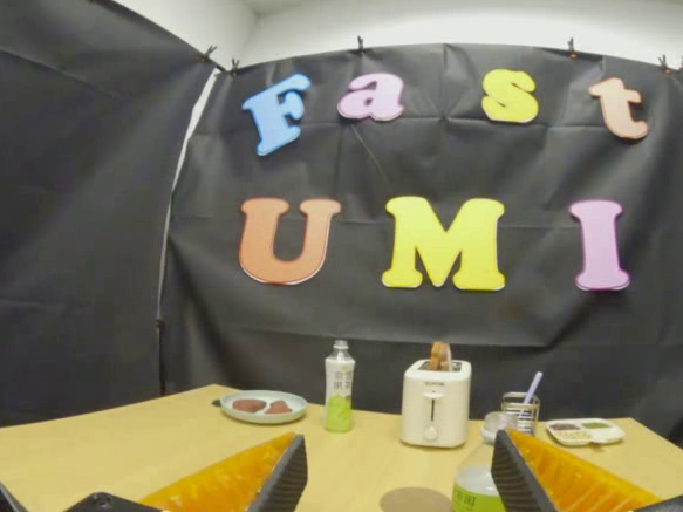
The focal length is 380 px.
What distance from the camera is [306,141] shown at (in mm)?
1180

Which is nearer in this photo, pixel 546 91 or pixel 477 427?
pixel 477 427

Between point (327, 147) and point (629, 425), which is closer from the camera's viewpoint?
point (629, 425)

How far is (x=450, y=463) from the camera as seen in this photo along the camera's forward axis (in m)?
0.51

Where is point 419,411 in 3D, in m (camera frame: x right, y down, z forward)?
(0.133, 0.318, 0.610)

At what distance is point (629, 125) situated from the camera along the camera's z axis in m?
0.86

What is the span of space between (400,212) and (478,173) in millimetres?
258

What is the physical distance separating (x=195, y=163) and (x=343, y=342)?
944mm

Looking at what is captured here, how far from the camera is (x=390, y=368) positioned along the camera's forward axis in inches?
36.36

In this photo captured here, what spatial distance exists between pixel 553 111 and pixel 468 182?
422mm

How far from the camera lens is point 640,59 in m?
0.94

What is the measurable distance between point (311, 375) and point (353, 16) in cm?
174.3

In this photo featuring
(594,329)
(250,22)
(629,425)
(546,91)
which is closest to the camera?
(629,425)

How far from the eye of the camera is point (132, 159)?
1.07 meters

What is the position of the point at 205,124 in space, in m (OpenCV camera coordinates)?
(-0.539, -0.579, 1.304)

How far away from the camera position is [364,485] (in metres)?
0.44

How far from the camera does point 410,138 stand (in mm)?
1066

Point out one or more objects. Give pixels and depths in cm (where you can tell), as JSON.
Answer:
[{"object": "small tray", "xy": [586, 432], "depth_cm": 53.4}, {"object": "toaster", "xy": [434, 401], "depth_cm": 60.4}, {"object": "coaster", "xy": [416, 504], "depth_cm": 37.5}, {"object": "plate", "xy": [264, 408]}]
